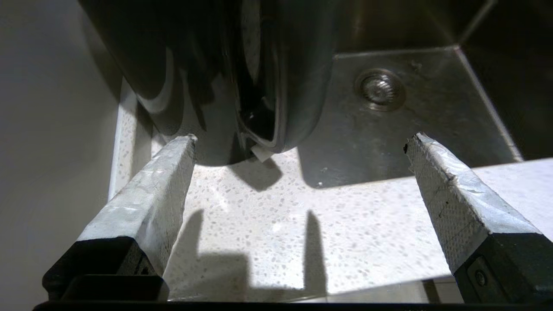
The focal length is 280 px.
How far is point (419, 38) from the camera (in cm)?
65.7
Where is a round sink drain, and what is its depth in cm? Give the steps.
Position in the image: (379, 87)
Endpoints: (366, 71), (396, 108)
Span in pixels = sqrt((396 - 366)**2 + (108 - 71)**2) = 48 px
Real span ~ 11.2 cm
Depth = focal length * real span / span in pixels = 280 * 11.2 / 48 = 65.3 cm
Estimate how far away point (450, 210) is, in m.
0.096
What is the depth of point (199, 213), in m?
0.276
